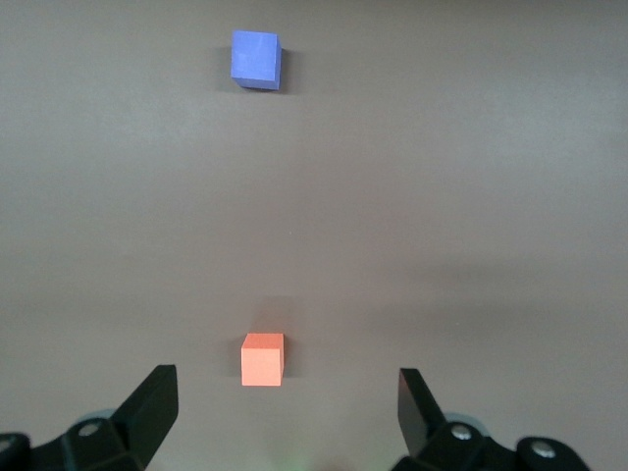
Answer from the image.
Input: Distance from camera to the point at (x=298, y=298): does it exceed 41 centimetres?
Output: Yep
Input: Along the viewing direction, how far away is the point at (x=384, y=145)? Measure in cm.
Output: 58.3 centimetres
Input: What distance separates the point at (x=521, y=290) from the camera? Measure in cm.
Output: 62.7 centimetres
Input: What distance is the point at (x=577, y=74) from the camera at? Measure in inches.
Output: 22.2 inches
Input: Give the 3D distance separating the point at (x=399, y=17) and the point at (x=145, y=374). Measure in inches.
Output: 27.7 inches
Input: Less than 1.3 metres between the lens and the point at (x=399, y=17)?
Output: Yep
